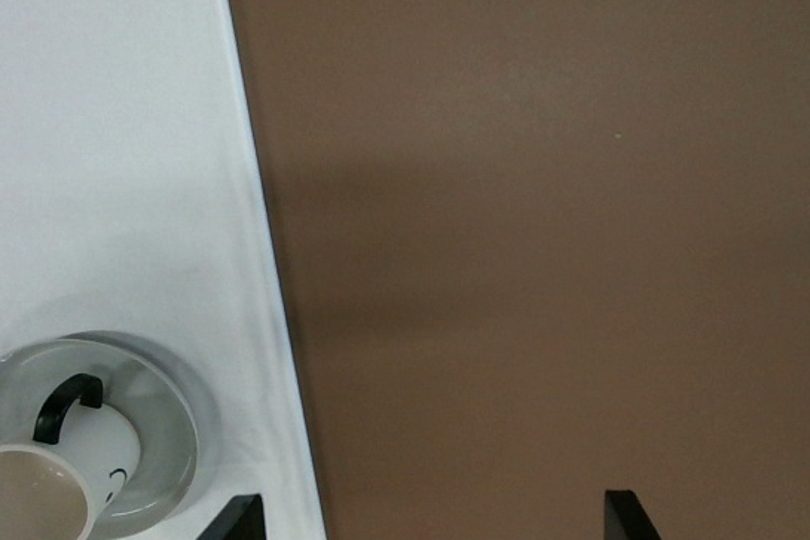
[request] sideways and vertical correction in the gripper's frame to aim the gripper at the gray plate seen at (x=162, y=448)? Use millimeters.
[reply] Move the gripper 255 mm to the left and 113 mm down.
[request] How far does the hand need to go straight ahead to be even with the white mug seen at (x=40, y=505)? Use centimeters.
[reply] That'd be 25.6 cm.
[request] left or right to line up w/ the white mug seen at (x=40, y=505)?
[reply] Left, that's it.
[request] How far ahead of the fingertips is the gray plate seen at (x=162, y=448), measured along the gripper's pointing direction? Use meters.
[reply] Approx. 0.321 m.
